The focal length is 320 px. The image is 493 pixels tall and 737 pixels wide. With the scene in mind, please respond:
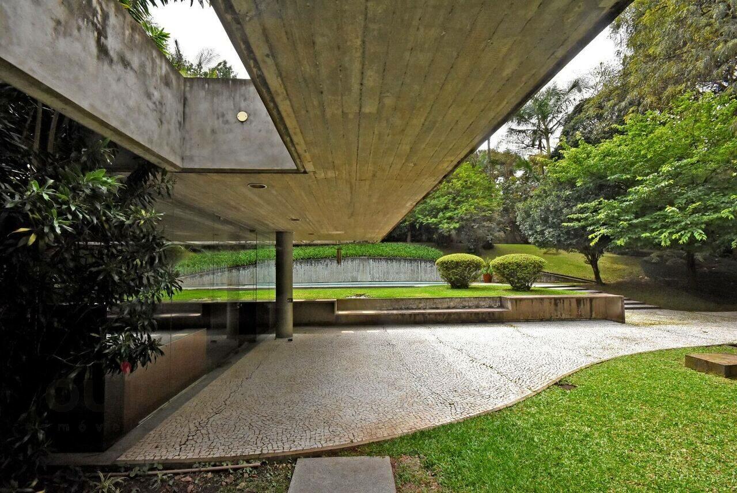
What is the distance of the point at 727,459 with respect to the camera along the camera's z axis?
265 centimetres

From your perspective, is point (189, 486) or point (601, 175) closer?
point (189, 486)

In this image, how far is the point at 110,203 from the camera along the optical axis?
85.1 inches

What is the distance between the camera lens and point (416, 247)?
70.0ft

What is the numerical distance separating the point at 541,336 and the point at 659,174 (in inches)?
290

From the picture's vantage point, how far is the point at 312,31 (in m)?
1.53

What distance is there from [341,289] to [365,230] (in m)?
6.88

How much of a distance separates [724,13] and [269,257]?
39.0ft

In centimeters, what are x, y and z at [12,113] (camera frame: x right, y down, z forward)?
(-222, -83, 200)

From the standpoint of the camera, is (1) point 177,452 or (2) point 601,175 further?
(2) point 601,175

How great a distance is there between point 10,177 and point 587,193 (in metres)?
16.1

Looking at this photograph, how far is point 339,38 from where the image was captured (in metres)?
1.57

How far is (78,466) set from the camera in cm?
261

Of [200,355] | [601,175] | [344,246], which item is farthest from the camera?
[344,246]

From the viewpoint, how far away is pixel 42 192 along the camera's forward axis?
1.64 meters

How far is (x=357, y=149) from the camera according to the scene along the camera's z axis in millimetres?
2854

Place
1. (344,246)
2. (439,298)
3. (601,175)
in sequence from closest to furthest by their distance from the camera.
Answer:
(439,298) → (601,175) → (344,246)

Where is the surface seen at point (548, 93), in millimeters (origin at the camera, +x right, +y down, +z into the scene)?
(12273, -10427, 21938)

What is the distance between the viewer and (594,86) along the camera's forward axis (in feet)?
53.4

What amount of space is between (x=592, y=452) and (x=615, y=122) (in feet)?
53.4

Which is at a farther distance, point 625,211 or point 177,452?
point 625,211

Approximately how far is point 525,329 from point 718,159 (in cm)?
750

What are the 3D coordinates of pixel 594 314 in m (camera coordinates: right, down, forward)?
(6.21, 1.86, 8.84)
